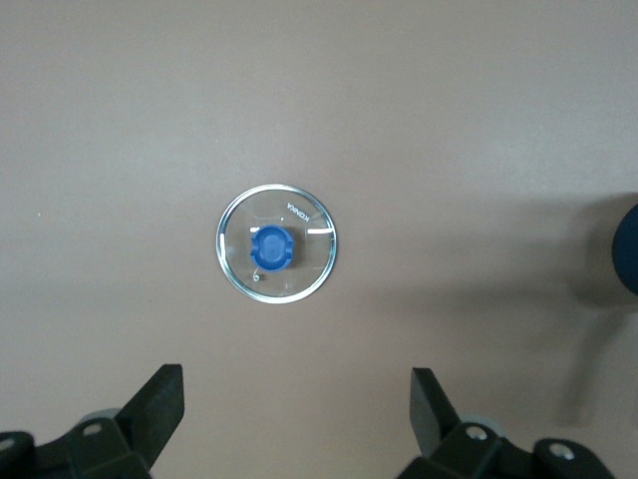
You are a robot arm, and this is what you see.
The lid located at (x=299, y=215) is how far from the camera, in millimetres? Around 553mm.
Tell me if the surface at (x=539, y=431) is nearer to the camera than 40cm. Nope.
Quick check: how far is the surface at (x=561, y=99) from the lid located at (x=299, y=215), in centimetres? Around 39.5cm.
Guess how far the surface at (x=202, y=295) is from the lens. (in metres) Around 0.572m.
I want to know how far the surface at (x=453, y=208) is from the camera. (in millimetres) Around 547mm.
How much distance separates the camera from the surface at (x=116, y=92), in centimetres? Around 54.1cm.
